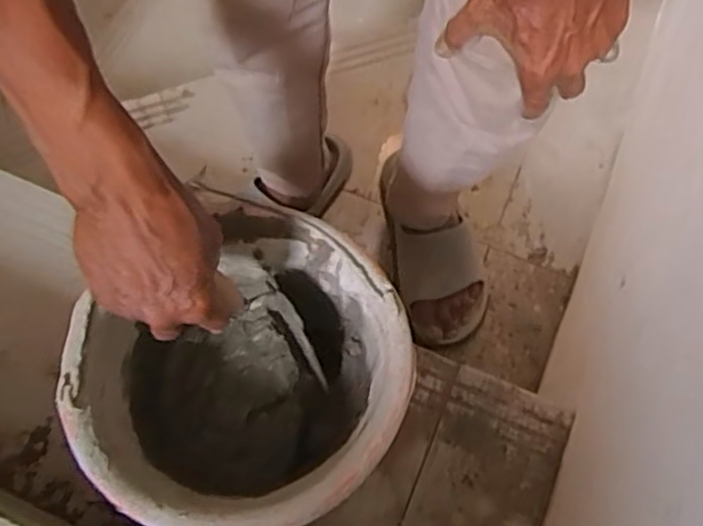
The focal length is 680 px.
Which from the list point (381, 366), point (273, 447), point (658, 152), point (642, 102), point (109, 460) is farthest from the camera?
point (642, 102)

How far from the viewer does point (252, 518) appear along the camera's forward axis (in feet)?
1.490

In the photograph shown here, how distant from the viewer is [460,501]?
24.24 inches

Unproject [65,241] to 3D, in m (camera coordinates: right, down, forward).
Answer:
(-0.297, -0.023, 0.701)

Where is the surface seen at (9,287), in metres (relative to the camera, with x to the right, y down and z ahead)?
(-0.343, 0.024, 0.674)

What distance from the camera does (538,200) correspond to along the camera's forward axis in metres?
0.951

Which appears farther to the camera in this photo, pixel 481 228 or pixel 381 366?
pixel 481 228

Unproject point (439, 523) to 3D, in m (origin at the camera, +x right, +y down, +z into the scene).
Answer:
(0.079, 0.234, 0.607)

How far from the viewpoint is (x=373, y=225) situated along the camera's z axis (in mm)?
925

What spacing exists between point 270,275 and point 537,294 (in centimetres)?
43.5

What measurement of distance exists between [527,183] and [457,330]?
0.820ft

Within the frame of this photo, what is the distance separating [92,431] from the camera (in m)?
0.471

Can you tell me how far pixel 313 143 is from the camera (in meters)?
0.771

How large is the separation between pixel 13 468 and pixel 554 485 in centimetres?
48.9

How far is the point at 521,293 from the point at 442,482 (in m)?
0.346

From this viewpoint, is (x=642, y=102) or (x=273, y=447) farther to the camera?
(x=642, y=102)

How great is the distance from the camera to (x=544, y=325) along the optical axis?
0.876 meters

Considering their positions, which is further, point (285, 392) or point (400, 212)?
point (400, 212)

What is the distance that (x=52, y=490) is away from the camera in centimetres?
59.7

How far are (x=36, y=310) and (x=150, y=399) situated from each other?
168mm

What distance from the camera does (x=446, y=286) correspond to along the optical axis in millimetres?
844

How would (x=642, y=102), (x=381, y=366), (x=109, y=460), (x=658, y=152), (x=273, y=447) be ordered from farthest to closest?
1. (x=642, y=102)
2. (x=658, y=152)
3. (x=273, y=447)
4. (x=381, y=366)
5. (x=109, y=460)

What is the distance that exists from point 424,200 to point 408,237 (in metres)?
0.104
